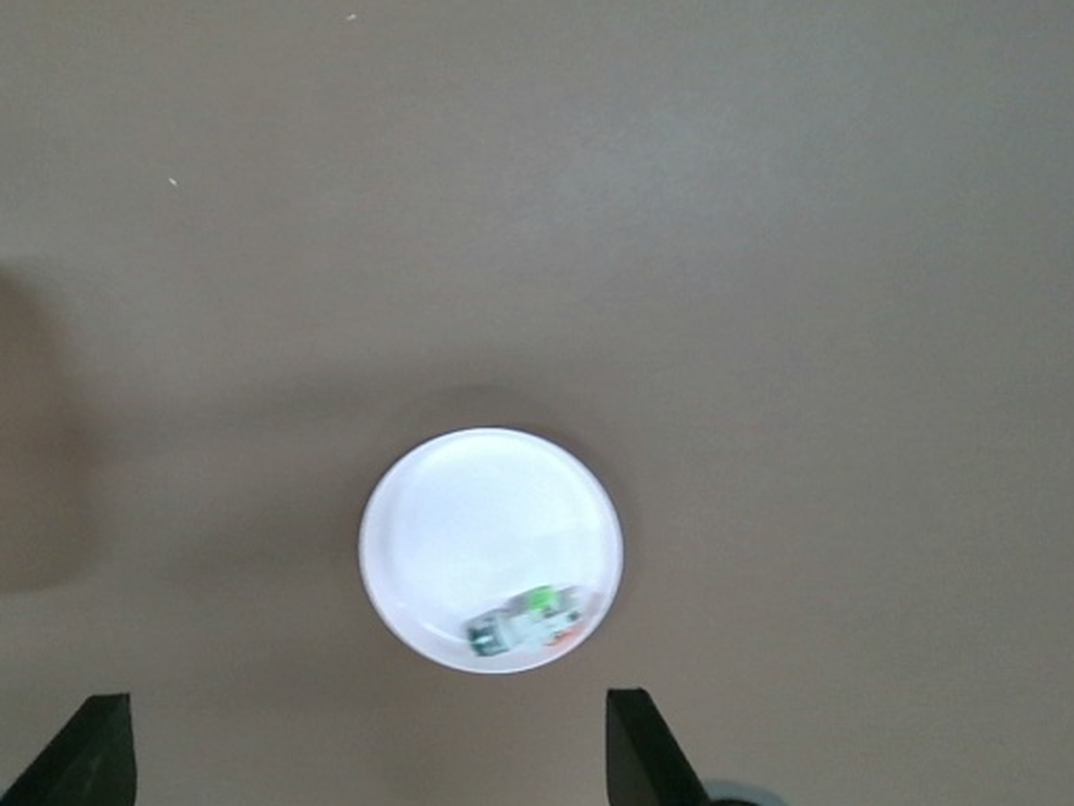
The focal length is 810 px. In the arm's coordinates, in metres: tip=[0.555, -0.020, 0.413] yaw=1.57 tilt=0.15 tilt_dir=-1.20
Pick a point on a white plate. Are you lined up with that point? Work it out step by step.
White plate: at (489, 526)
Going straight down, the gripper lands at: (482, 399)
Gap right in the picture ≈ 0.005 m
Gap up in the picture ≈ -0.092 m
Picture right, in the arm's axes = (cos(yaw), sin(yaw)) = (cos(1.57), sin(1.57)) = (0.001, 1.000)
Picture up, in the arm's axes = (-sin(yaw), cos(yaw)) = (-1.000, 0.001)
Move = gap right × picture right + gap up × picture up = 0.005 × (0.001, 1.000) + (-0.092) × (-1.000, 0.001) = (0.092, 0.005) m
Goal = tip + move = (0.555, -0.020) + (0.092, 0.005) = (0.647, -0.015) m
Distance to move = √(0.092² + 0.005²) = 0.092 m
Lined up (within 0.02 m)? 0.092 ≥ 0.02, so no
